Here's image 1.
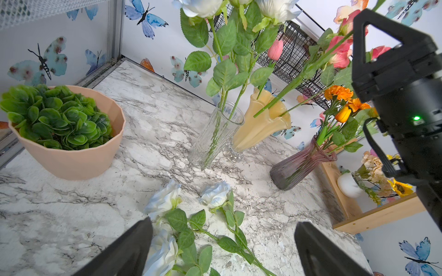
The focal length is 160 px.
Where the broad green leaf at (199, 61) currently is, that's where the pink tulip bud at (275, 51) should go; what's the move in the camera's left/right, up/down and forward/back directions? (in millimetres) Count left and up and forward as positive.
(177, -82, -119)
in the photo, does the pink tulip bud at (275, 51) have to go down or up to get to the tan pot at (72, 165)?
down
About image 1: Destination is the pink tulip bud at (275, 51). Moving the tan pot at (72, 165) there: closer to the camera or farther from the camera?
farther
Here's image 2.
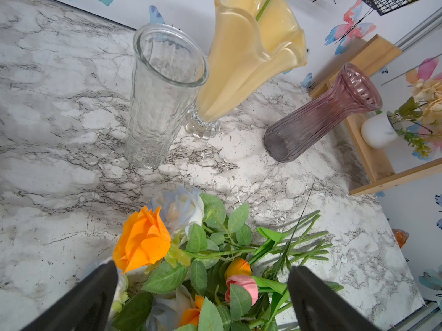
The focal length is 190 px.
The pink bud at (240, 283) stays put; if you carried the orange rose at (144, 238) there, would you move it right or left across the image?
right
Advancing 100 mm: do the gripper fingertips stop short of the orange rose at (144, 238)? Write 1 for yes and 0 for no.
0
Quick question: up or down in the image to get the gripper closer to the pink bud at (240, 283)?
down
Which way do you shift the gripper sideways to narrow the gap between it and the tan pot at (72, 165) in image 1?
left
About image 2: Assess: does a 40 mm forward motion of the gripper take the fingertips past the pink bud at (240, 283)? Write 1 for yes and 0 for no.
0
